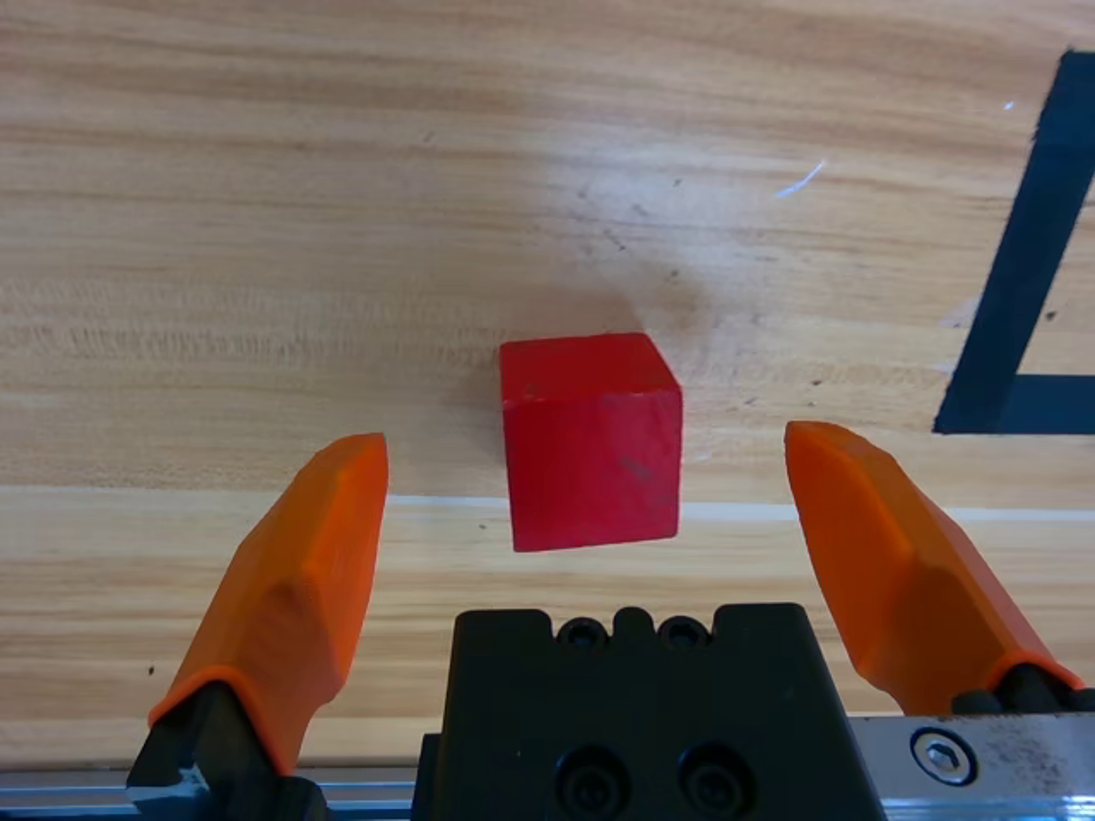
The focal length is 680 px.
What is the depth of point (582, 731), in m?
0.07
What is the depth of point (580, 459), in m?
0.15
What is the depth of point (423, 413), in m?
0.19
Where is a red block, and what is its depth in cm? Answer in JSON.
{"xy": [591, 438], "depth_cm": 14.9}
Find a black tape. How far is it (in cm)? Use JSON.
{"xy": [1027, 291], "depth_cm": 18.7}
